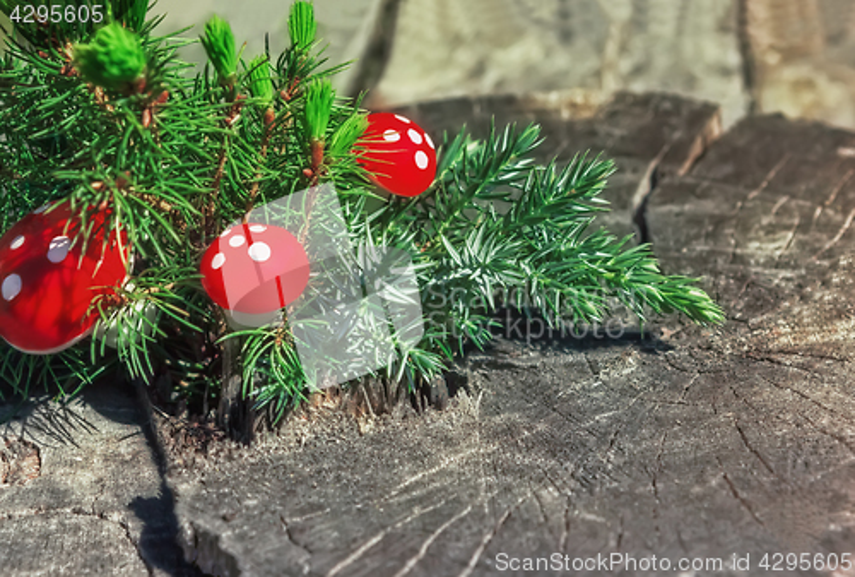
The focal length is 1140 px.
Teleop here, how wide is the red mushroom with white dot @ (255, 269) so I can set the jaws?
The red mushroom with white dot @ (255, 269): about 3.0 cm.
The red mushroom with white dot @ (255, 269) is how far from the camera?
Its depth is about 31.9 cm.
